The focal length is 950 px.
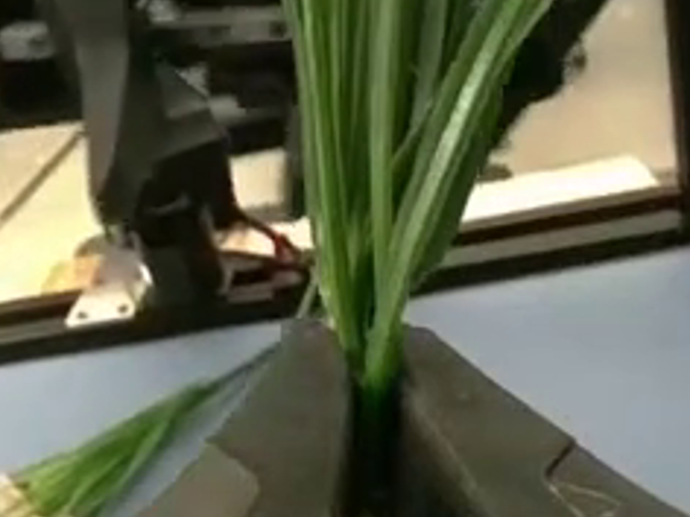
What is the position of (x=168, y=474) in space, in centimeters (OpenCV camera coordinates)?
(-9.5, 11.4, 50.6)

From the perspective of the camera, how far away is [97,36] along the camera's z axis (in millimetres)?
262

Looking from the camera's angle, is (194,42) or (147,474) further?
(147,474)

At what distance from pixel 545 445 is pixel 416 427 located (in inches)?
0.45

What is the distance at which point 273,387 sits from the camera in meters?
0.09

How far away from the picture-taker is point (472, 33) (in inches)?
3.66

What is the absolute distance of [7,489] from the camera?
1.533ft

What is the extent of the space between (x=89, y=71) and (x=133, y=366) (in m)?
0.39

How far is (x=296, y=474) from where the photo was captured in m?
0.07

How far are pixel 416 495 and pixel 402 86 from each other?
3.9cm

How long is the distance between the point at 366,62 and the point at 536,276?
1.807 ft

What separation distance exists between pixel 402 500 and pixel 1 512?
411mm

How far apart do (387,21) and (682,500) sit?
38.4 cm

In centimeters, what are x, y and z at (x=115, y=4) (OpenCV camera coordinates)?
(-6.6, -7.3, 26.4)

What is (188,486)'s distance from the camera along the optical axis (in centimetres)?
6.8

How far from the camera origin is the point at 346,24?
3.64 inches

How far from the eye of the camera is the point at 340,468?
73mm

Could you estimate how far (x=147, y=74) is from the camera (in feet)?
0.90

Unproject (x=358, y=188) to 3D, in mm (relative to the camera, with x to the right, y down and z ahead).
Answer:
(1, -7, 97)
